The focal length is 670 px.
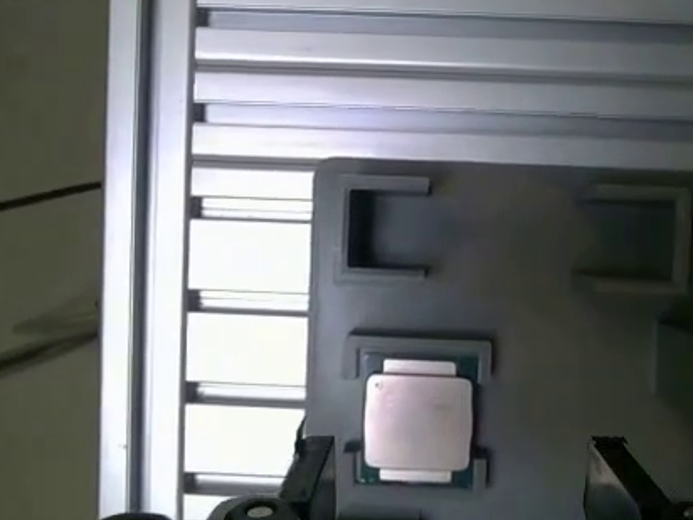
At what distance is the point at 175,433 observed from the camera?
294 mm

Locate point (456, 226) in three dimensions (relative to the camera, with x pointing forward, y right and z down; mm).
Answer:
(270, 45, -14)

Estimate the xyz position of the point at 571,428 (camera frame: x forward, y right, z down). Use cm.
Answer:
(26.9, 9.3, 7.0)

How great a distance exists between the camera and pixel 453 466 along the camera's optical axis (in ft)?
0.855

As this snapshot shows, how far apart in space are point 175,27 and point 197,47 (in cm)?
1.2

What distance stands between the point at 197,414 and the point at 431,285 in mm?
115

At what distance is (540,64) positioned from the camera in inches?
10.58

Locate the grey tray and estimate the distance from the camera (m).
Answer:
[544,349], 0.268 m

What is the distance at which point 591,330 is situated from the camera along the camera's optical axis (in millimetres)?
266

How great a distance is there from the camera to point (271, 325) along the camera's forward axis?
0.287 m

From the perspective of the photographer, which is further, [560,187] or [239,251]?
[239,251]

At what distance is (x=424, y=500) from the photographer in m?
0.276

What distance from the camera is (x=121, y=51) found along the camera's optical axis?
0.286 meters

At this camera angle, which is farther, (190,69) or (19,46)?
(19,46)

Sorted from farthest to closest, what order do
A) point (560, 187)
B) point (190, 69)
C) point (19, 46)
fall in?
point (19, 46) → point (190, 69) → point (560, 187)

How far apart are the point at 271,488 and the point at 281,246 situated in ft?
0.342

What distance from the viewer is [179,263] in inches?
11.41

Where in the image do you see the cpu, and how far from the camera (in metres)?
(417, 419), 0.261 metres

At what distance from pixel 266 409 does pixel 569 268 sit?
5.55 inches
